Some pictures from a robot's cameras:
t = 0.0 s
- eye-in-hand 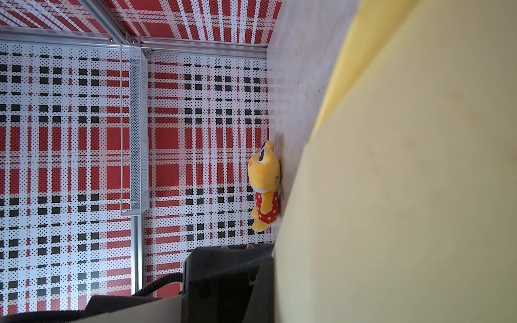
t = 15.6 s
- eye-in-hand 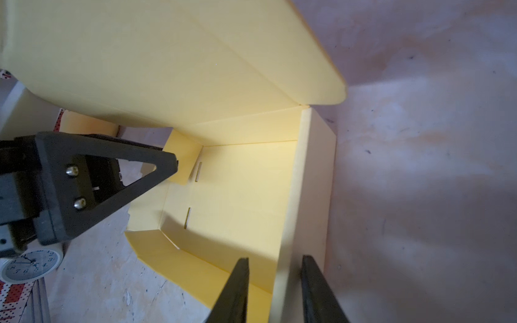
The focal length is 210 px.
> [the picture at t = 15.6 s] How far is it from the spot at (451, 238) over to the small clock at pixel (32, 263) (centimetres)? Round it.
About 64 centimetres
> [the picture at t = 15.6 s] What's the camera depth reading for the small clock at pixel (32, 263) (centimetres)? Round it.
About 44 centimetres
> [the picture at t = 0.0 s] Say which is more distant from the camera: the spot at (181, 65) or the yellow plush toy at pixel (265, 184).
The spot at (181, 65)
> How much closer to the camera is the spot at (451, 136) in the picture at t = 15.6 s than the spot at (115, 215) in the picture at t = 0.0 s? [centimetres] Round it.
59 centimetres
